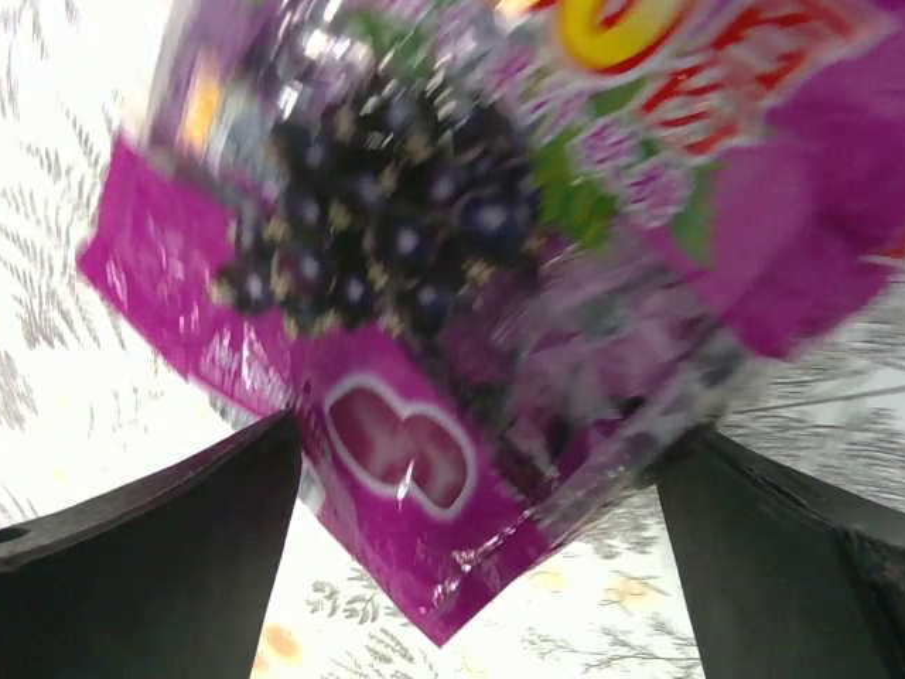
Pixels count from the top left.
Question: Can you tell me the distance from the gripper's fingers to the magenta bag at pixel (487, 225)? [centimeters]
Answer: My estimate: 6.0cm.

